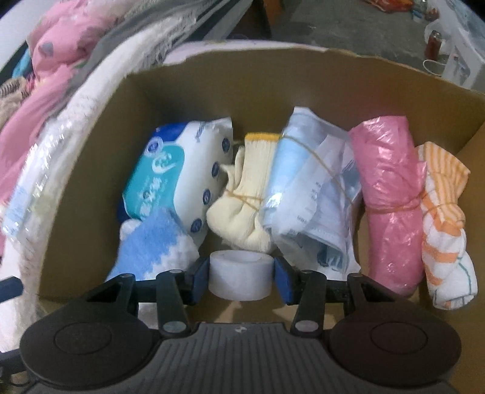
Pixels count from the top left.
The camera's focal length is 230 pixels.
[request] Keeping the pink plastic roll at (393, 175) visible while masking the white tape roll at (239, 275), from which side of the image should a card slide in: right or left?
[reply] left
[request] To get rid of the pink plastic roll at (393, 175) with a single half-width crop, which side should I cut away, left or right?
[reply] right
